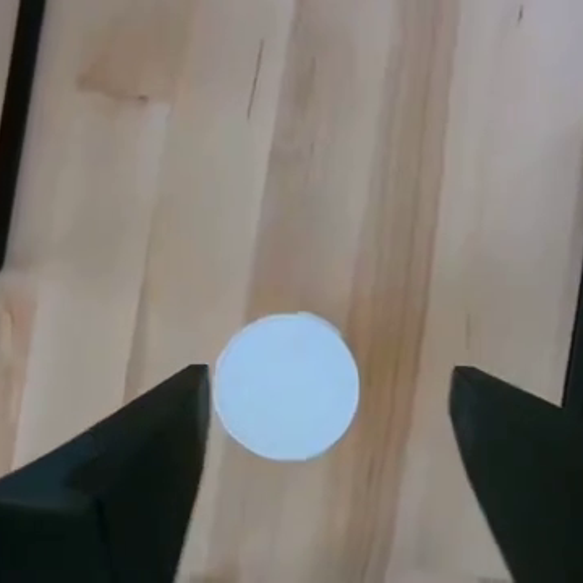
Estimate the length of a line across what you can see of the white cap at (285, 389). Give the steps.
Physical size ≈ 4.5 cm
Edge pixels: (285, 313), (285, 460)
Size in pixels = 460 − 313 = 147 px
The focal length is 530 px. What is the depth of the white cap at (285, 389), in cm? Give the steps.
Depth = focal length × physical size ÷ size in pixels = 530 × 4.5 ÷ 147 = 16.2 cm
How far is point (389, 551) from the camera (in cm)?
22.7
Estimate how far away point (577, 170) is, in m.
0.227
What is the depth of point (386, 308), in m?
0.228
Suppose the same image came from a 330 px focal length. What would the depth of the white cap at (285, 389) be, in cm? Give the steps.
Depth = focal length × physical size ÷ size in pixels = 330 × 4.5 ÷ 147 = 10.1 cm
